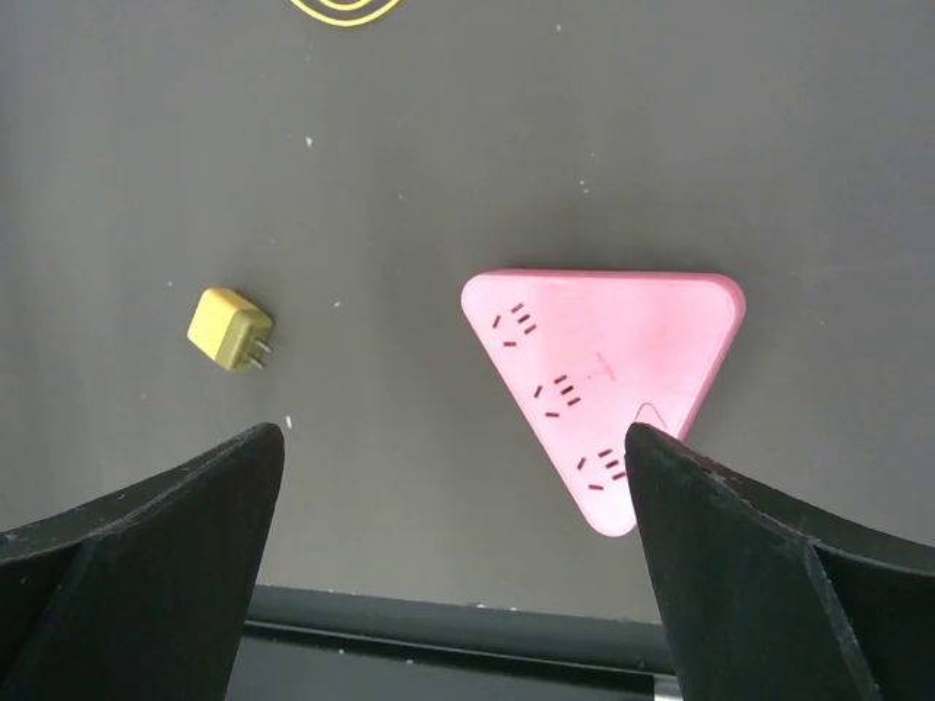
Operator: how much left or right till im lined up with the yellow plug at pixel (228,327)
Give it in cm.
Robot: Should be 15.0 cm to the left.
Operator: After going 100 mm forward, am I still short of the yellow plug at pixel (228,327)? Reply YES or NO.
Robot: YES
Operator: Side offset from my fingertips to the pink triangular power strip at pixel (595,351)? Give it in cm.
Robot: About 6.5 cm to the right.
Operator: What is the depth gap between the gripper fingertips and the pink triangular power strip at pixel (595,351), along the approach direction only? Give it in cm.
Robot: Still 9.6 cm.
